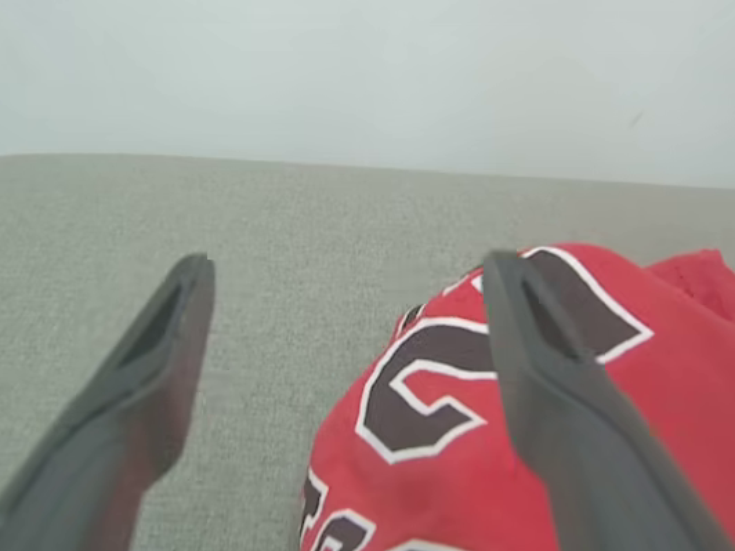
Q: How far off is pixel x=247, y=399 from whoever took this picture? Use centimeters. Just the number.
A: 27.1
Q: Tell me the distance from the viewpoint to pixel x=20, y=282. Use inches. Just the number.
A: 13.1
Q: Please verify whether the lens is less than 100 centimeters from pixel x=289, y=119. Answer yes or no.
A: Yes
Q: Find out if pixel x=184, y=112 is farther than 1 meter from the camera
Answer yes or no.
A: No
